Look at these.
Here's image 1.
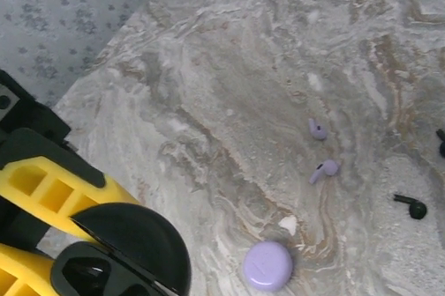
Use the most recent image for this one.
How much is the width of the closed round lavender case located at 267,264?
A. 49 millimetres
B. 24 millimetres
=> A. 49 millimetres
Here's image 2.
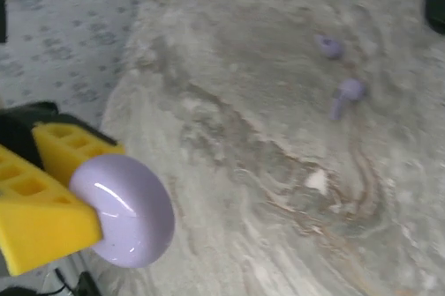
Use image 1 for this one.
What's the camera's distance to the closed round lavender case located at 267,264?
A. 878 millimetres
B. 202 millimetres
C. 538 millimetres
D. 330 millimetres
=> D. 330 millimetres
